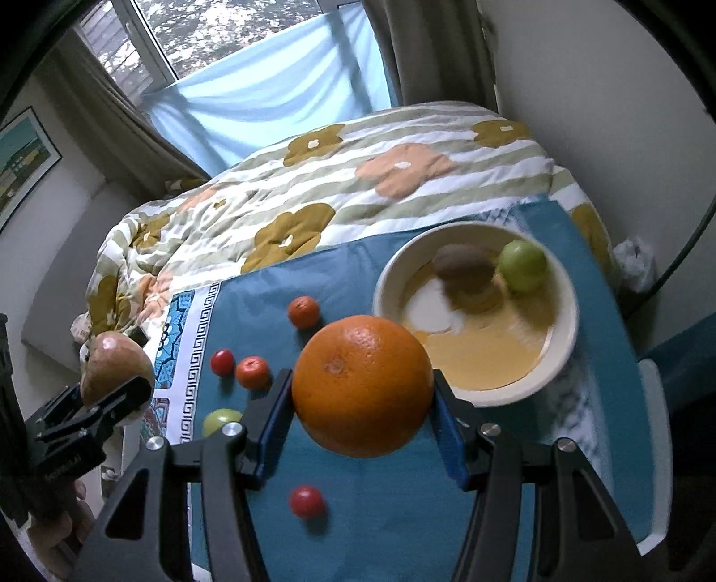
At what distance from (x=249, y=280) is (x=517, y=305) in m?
0.361

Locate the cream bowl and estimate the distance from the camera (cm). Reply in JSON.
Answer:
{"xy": [566, 349], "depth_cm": 18.3}

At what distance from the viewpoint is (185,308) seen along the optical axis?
406 millimetres

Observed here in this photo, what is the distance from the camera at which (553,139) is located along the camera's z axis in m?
0.703

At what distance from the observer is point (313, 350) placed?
0.331 ft

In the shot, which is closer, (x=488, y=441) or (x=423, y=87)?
(x=488, y=441)

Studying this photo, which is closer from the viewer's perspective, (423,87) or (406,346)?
(406,346)

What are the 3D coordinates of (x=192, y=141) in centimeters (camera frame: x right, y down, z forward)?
(-98.5, -96.8, 118.4)

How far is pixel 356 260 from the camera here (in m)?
0.346

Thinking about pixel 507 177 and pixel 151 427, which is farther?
pixel 507 177

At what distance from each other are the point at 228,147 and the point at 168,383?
149.2 cm

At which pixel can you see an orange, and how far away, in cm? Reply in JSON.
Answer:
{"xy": [363, 385], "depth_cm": 8.7}

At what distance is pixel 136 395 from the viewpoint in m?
0.129

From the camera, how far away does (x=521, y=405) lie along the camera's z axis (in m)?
0.204

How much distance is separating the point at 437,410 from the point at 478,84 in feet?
4.951

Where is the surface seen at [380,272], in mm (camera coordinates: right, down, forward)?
(25, -39, 325)

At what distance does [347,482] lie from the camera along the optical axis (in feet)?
0.694

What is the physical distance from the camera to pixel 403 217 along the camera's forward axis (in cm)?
64.7

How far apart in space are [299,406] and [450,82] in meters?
1.494
